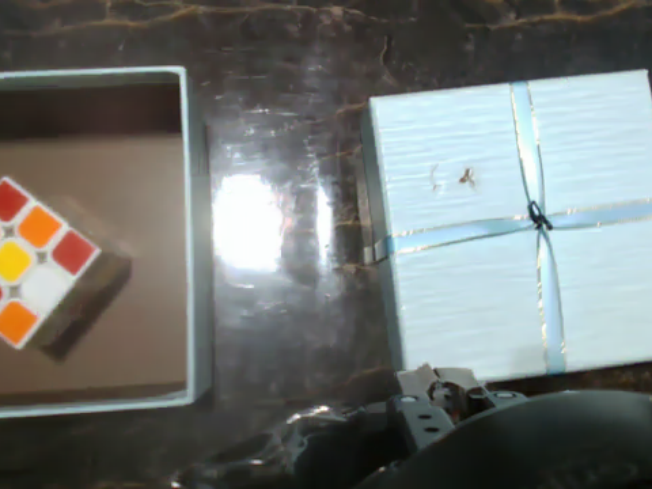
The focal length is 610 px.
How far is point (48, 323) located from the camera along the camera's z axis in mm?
281

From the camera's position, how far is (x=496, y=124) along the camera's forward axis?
1.013ft

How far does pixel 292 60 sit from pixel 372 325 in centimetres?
15.3

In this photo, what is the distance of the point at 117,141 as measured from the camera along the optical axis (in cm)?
33.4

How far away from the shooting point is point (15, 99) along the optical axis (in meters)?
0.292

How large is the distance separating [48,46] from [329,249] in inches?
7.49

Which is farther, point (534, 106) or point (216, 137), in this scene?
point (216, 137)

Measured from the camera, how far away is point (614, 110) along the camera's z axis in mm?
311

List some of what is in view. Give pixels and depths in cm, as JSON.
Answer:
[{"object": "lid", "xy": [523, 223], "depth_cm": 30.5}, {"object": "box", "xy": [196, 245], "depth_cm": 28.4}]

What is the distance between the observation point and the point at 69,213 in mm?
329

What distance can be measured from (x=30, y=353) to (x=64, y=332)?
2.2 centimetres

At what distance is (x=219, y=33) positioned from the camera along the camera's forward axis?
343 mm

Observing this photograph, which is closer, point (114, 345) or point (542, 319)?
point (542, 319)

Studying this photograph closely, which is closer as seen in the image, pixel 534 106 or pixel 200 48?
pixel 534 106

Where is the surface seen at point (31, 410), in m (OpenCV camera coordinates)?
(-0.122, 0.069, 0.257)

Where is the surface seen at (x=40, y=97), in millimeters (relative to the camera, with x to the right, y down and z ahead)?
(-133, -69, 288)

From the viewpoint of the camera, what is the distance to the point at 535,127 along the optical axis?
309 mm

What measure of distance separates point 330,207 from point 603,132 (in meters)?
0.144
